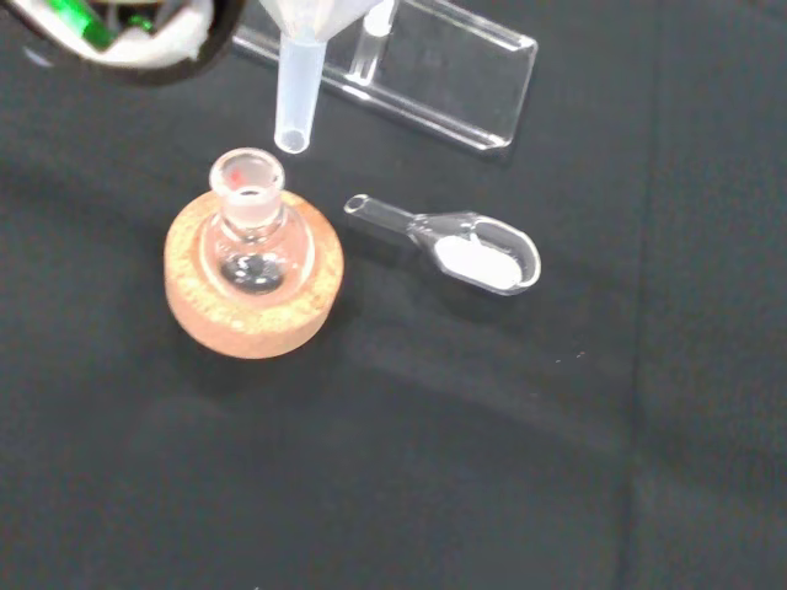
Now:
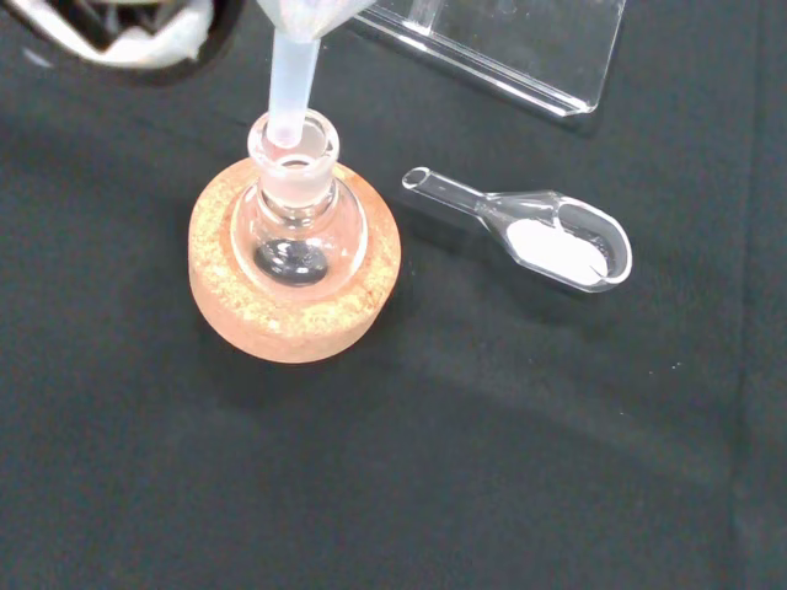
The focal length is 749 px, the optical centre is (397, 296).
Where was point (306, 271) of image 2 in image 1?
[264, 281]
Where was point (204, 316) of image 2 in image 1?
[179, 321]
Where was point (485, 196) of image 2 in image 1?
[414, 217]
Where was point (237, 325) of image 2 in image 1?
[207, 326]
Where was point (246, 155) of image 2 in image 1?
[209, 189]
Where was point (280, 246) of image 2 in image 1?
[241, 260]
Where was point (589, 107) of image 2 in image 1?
[504, 142]
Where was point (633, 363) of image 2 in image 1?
[544, 354]
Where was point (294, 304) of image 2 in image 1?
[254, 307]
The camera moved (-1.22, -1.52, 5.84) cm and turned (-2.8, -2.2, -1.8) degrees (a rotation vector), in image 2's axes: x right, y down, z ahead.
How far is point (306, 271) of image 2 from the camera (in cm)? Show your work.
Same point in image 1: (264, 281)
Lens distortion: small
With the camera's turn undone = (264, 281) rotated by (2.8, 2.2, 1.8) degrees = (294, 241)
Parallax in y = 241 - 271 = -30 px
Pixels from centre = 241 - 296 = -55 px
Depth = (focal length × move down - pixels from centre × move ahead) / parallax = (749 × (-1.52) - (-55) × 5.84) / (-30) = (-1138.48 - (-321.2)) / (-30) = -817.28 / (-30) = 27.2 cm
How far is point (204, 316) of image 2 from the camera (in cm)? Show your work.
Same point in image 1: (179, 321)
Lens distortion: small
With the camera's turn undone = (179, 321) rotated by (2.8, 2.2, 1.8) degrees = (210, 278)
Parallax in y = 278 - 316 = -38 px
Pixels from centre = 278 - 296 = -18 px
Depth = (focal length × move down - pixels from centre × move ahead) / parallax = (749 × (-1.52) - (-18) × 5.84) / (-38) = (-1138.48 - (-105.12)) / (-38) = -1033.36 / (-38) = 27.2 cm
